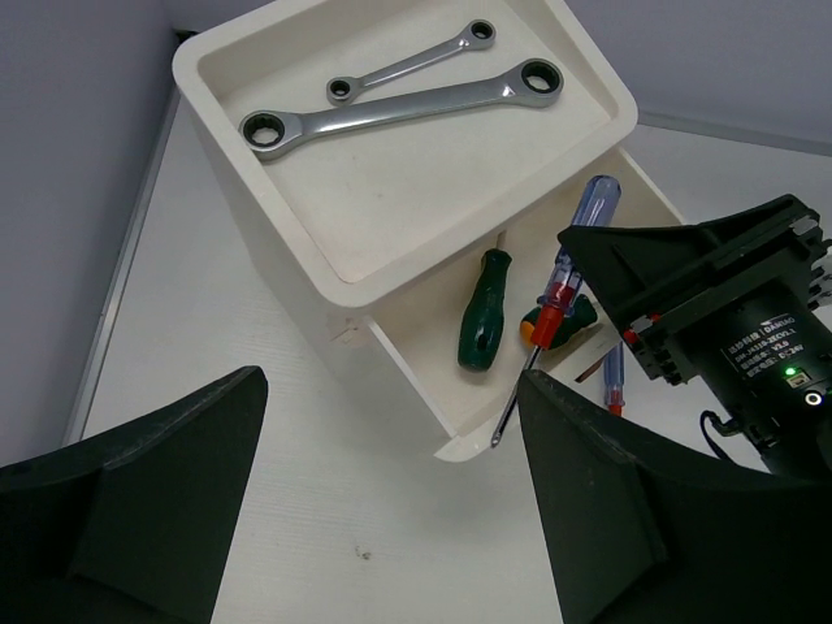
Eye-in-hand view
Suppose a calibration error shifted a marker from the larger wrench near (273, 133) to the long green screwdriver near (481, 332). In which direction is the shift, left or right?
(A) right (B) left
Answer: (A)
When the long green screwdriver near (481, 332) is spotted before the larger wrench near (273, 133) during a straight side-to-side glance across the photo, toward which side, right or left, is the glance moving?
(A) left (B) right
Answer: (A)
